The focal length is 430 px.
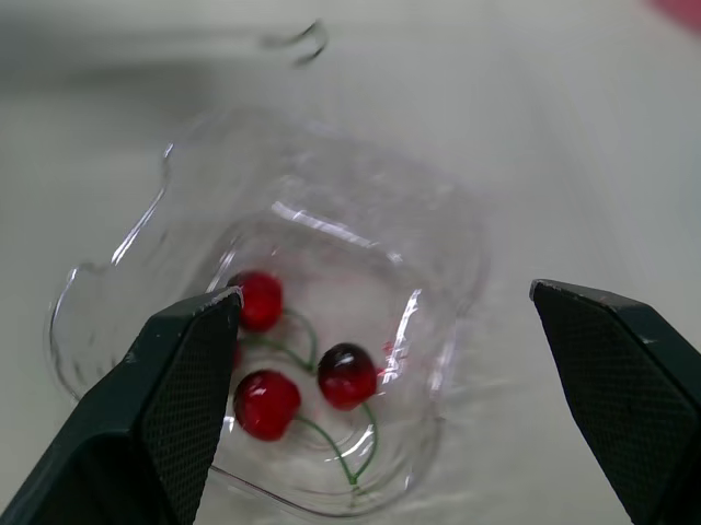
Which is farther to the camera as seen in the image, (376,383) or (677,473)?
(376,383)

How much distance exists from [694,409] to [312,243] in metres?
0.23

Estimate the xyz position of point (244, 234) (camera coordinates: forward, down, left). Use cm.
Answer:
(26.9, -1.7, 6.4)

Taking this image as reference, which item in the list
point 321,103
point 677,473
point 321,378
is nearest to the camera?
point 677,473

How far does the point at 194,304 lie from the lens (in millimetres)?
83

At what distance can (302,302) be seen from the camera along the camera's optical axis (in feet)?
0.84

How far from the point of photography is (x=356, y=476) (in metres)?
0.21

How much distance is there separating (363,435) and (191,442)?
6.76 inches

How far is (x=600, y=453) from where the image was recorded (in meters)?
0.08

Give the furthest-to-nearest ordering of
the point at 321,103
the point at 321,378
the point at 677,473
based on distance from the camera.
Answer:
the point at 321,103 > the point at 321,378 > the point at 677,473

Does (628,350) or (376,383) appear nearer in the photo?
(628,350)

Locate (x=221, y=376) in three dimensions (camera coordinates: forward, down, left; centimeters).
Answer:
(8.5, 2.3, 2.5)

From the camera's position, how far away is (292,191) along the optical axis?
28.4 cm

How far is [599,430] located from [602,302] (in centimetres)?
2.3

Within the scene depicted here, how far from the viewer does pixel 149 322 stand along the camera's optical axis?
0.243 ft

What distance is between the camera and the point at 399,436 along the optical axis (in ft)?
0.73

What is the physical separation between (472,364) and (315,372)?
8.8cm

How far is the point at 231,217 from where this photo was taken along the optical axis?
273mm

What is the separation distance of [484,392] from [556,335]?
152 millimetres

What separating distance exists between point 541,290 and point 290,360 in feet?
0.55

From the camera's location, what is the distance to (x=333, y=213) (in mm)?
277

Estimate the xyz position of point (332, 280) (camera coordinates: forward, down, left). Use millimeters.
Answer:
(263, 11, 9)
